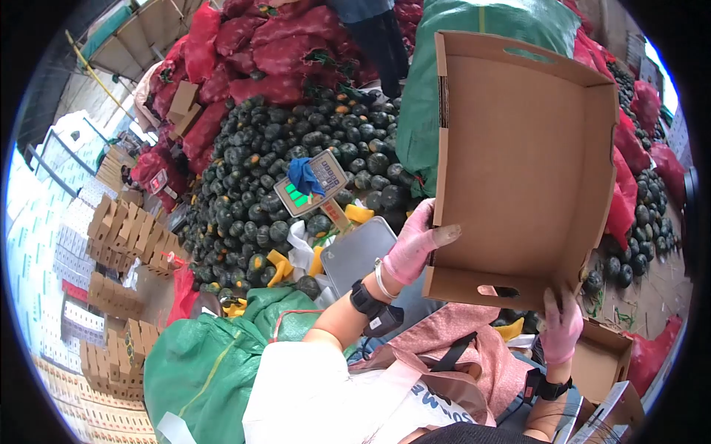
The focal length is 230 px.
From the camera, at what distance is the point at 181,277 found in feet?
3.993

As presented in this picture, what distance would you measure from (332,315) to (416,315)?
174mm

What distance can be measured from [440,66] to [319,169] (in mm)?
591

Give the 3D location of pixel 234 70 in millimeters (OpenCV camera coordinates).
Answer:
(-926, -1237, 1321)

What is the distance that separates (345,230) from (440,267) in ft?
2.141

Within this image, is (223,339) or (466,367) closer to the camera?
(466,367)

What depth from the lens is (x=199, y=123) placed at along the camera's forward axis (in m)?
1.493

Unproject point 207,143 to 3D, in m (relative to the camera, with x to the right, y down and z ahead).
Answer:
(-1.231, -0.699, 1.580)

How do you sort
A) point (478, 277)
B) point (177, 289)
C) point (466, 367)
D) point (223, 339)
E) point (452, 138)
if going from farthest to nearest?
point (177, 289)
point (223, 339)
point (466, 367)
point (478, 277)
point (452, 138)

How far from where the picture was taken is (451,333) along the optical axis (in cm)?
39.0

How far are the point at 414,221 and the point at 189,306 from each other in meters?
1.391

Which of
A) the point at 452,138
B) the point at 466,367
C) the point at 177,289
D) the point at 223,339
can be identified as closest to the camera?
the point at 452,138

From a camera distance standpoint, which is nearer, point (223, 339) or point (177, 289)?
point (223, 339)

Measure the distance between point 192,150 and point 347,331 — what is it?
6.145 ft

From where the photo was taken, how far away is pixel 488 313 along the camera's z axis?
394 millimetres

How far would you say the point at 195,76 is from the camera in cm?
124.7

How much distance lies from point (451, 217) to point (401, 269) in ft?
0.365

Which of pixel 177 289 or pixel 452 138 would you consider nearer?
pixel 452 138

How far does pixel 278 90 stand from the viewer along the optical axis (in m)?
1.166

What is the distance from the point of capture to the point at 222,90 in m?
1.408

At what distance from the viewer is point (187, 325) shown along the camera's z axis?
0.606 m

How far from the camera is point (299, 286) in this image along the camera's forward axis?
0.892 meters

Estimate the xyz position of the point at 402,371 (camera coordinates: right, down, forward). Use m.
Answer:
(0.066, 0.186, 0.238)
